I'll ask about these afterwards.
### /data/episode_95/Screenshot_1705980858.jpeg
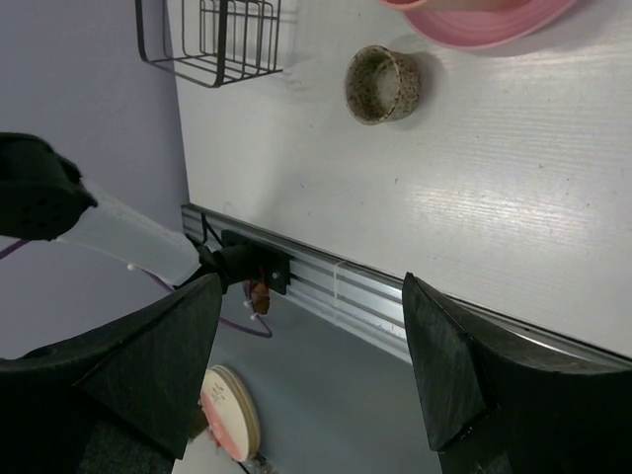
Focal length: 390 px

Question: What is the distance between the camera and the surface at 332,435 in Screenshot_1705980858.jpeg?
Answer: 616 mm, roughly.

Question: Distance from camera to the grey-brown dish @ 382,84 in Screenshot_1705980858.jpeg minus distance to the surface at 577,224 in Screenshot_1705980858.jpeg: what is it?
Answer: Roughly 100 mm.

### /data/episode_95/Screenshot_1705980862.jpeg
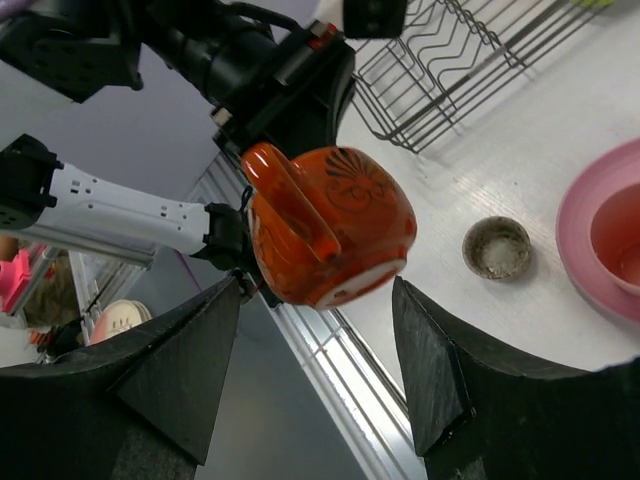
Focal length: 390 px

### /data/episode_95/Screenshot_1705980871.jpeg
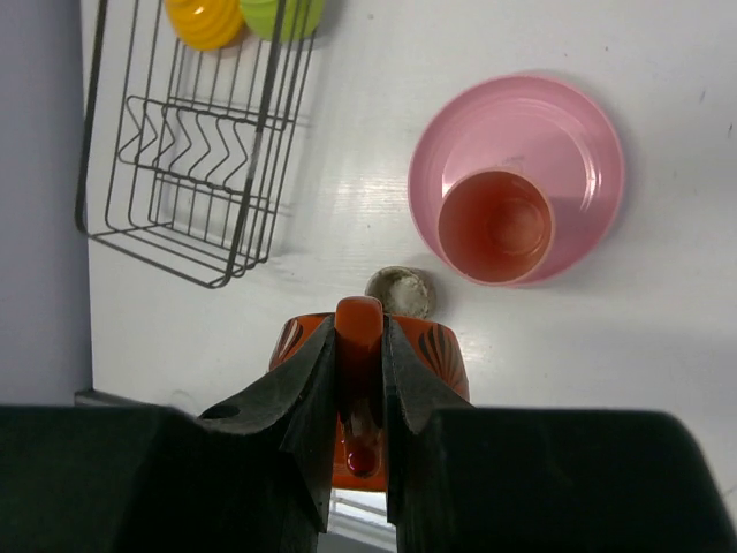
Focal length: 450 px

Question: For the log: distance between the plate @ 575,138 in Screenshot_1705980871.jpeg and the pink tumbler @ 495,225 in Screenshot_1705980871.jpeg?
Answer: ~107 mm

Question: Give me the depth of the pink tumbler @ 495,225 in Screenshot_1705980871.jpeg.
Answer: Roughly 454 mm.

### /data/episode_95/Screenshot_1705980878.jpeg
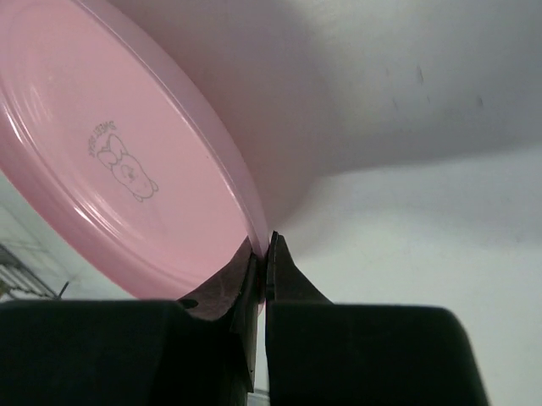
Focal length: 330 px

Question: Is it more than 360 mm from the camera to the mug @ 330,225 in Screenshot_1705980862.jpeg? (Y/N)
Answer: N

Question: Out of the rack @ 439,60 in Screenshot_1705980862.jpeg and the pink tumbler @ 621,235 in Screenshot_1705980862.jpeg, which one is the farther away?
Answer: The more distant is the rack.

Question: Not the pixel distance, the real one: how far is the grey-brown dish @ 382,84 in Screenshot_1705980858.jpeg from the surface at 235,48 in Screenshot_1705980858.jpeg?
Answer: It's about 294 mm.

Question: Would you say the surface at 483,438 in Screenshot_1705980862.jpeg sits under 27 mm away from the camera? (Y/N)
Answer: N

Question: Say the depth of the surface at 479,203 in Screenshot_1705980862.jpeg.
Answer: Roughly 499 mm.

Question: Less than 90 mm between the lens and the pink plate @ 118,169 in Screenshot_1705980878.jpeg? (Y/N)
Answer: N

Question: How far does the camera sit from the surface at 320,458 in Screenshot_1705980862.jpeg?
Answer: 523 mm, roughly.

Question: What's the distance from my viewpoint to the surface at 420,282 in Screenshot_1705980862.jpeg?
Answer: 516 mm from the camera.

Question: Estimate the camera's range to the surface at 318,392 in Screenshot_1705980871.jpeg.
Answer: It's roughly 92 mm from the lens.

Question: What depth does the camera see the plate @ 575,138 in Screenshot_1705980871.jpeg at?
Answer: Close to 419 mm.

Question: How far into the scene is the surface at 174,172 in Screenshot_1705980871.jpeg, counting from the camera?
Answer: Around 625 mm.

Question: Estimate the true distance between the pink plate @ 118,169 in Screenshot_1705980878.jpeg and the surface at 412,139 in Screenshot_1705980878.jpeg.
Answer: About 147 mm.

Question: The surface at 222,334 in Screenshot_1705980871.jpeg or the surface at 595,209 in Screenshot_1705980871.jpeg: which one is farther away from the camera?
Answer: The surface at 222,334 in Screenshot_1705980871.jpeg is farther.

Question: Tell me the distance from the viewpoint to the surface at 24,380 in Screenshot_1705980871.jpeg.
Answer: About 684 mm from the camera.

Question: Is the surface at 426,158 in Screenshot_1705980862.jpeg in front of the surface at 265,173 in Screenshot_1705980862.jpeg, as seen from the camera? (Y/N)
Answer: N

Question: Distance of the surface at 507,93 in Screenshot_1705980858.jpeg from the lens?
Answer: Roughly 317 mm.

